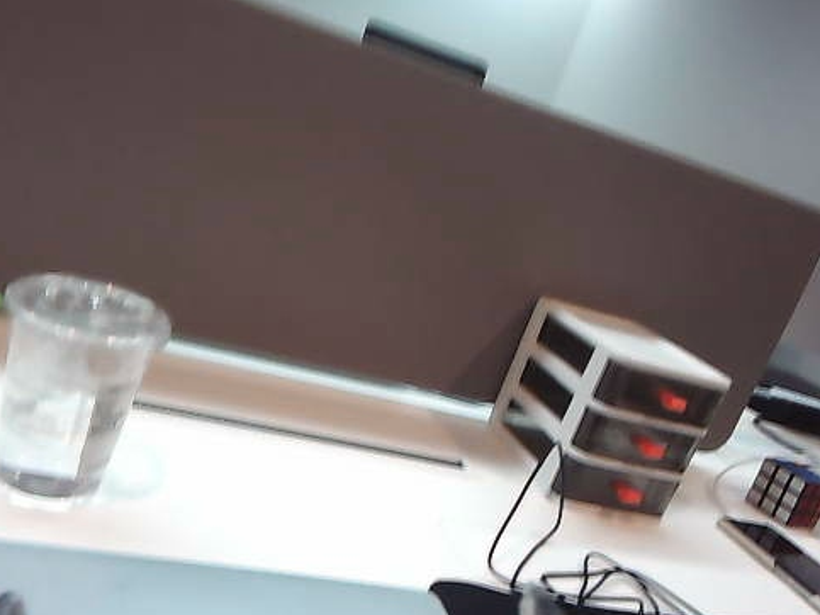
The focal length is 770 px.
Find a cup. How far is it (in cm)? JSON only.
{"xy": [85, 338], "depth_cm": 43.5}
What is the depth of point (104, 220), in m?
0.705
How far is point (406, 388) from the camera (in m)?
0.842
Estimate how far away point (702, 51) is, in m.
2.634
